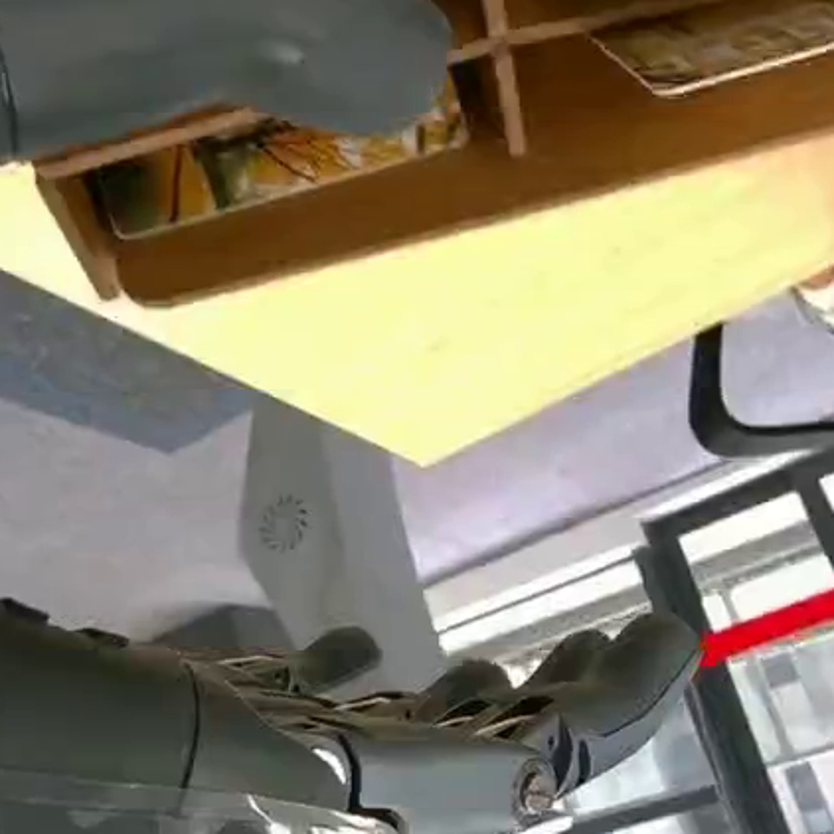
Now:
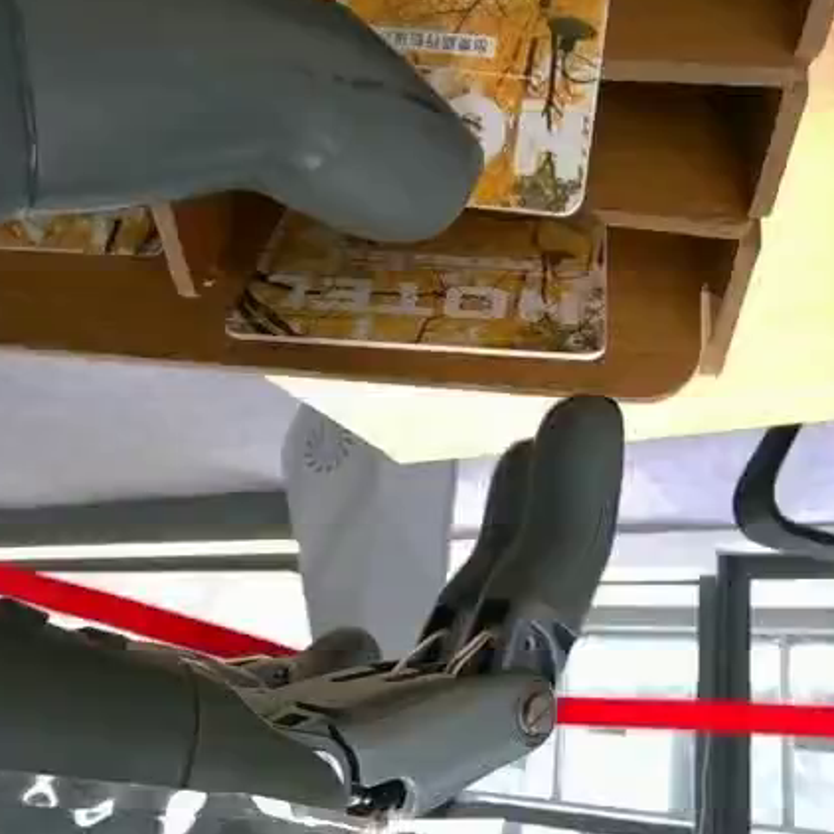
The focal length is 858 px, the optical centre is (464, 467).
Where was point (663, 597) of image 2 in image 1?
[609, 583]
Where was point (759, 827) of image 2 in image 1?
[768, 765]
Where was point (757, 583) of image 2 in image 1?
[686, 539]
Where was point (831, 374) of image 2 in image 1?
[794, 236]
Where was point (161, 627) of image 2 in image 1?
hidden
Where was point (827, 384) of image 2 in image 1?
[791, 247]
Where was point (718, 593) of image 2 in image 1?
[655, 561]
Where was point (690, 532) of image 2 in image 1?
[610, 515]
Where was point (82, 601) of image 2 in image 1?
hidden
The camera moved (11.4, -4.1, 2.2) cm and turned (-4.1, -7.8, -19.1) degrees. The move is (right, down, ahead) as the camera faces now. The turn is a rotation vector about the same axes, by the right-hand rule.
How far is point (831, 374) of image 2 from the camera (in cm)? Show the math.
In image 1: (794, 236)
Lens distortion: small
Without the rotation = (794, 236) rotated by (4.1, 7.8, 19.1) degrees = (1017, 304)
Parallax in x = 1017 − 831 = 186 px
Pixels from centre = 1017 − 464 = 553 px
Depth = (focal length × move right − pixels from centre × move ahead) / parallax = (858 × 11.4 − 553 × 2.2) / 186 = (9781.2 − 1216.6) / 186 = 8564.6 / 186 = 46.0 cm
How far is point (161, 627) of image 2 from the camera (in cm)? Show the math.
In image 1: hidden, so can't triangulate
Depth ≈ 116.3 cm
